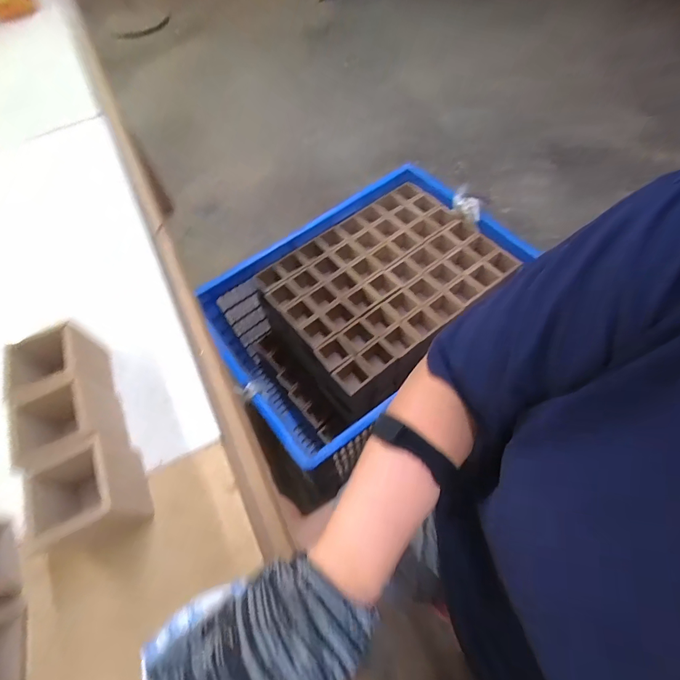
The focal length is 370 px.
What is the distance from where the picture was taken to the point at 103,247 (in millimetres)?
522

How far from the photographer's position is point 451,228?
35.16 inches

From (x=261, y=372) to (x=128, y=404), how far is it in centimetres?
76.4

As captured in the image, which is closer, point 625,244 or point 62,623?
point 625,244

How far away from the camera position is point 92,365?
35.2 cm

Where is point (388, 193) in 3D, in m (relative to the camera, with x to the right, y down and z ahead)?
(0.123, -0.372, 0.947)

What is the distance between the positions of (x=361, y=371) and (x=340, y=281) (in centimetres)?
23.7

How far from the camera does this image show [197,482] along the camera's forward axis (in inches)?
12.98

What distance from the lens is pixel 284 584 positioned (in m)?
0.225

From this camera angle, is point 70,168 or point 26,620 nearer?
point 26,620

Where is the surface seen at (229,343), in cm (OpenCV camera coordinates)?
(-28.6, 0.9, 96.7)

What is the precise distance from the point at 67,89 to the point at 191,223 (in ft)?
2.719

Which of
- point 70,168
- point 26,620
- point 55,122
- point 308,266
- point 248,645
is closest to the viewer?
point 248,645

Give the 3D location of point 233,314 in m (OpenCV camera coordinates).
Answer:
(-0.264, -0.063, 0.921)

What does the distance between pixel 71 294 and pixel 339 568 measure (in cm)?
50.4

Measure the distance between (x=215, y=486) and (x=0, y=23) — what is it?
1077 mm

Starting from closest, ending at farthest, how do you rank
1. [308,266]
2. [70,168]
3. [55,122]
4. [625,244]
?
[625,244]
[70,168]
[55,122]
[308,266]

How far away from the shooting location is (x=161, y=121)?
5.237ft

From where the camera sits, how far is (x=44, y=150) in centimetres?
56.1

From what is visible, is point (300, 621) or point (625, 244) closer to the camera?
point (625, 244)

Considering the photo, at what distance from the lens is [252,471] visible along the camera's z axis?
1.133 ft

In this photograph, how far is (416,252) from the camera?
0.862 metres

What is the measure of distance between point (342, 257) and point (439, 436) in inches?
26.93
